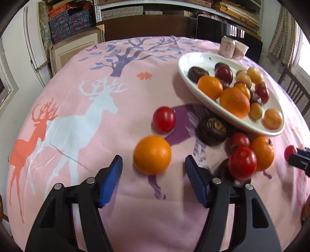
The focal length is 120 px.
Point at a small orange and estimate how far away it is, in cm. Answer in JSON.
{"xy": [152, 154], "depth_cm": 9.7}
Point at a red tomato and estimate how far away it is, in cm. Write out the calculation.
Location: (164, 119)
Edges: (164, 106), (164, 133)
Apparent span = 133 − 106 = 27 px
Physical span ≈ 3.1 cm
Distance from the camera = focal length × physical span ÷ apparent span = 120 × 3.1 ÷ 27 = 13.8 cm
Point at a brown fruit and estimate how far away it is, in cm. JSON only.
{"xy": [213, 129], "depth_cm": 12.7}
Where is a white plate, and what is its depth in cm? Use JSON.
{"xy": [194, 58], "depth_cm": 23.4}
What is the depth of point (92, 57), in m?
0.318
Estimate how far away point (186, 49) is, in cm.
36.0
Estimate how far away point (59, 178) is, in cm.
9.7
